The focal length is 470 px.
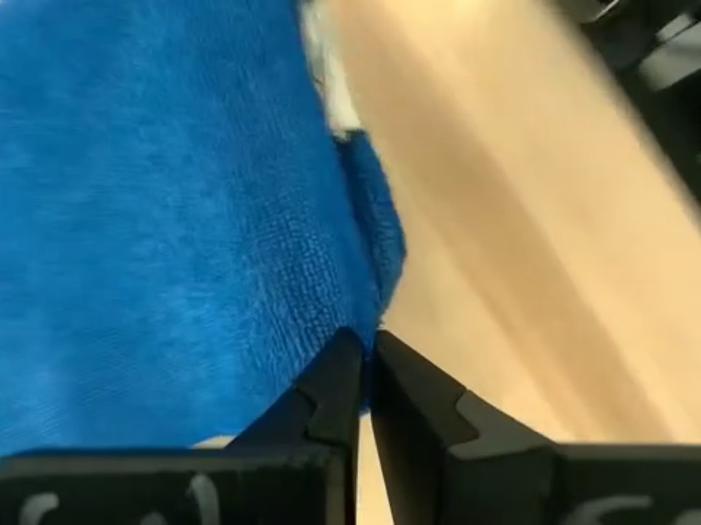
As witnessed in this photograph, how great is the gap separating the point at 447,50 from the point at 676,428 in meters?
0.157

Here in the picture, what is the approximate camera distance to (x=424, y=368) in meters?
0.084

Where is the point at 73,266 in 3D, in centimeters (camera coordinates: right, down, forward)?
(-8.1, 0.1, 13.3)

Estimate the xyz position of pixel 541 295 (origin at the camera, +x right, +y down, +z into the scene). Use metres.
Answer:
(0.065, 0.011, 0.167)

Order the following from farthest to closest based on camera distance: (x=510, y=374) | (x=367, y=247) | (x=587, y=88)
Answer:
(x=587, y=88) > (x=510, y=374) > (x=367, y=247)

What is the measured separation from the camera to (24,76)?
0.134 metres

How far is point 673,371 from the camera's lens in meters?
0.174

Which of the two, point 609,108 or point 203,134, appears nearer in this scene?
point 203,134

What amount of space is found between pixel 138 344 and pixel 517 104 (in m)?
0.155

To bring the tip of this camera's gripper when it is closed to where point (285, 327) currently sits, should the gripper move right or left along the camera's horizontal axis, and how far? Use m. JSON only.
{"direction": "left", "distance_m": 0.020}

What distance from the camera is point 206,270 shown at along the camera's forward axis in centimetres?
13.1

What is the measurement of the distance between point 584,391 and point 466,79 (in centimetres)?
11.8

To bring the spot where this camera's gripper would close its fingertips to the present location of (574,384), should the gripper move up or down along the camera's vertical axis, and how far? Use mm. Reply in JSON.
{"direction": "down", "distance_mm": 21}

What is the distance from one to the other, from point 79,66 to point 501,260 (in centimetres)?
14.8

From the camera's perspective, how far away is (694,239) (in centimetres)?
18.6

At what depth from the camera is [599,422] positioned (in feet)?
0.537

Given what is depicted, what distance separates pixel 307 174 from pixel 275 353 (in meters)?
0.048

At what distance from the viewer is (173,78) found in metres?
0.135

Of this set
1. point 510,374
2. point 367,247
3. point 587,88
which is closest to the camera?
point 367,247

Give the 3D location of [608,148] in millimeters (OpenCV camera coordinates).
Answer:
(97, -43, 185)

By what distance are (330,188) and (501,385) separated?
0.088m

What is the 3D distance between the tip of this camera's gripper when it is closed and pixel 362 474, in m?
0.055

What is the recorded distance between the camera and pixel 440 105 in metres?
0.172

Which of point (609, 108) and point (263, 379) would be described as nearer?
point (263, 379)

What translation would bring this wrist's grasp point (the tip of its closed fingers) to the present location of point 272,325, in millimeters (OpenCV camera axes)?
(-24, -3, 14)

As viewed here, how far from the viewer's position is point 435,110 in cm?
17.1

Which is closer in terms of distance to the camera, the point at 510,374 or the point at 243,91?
the point at 243,91
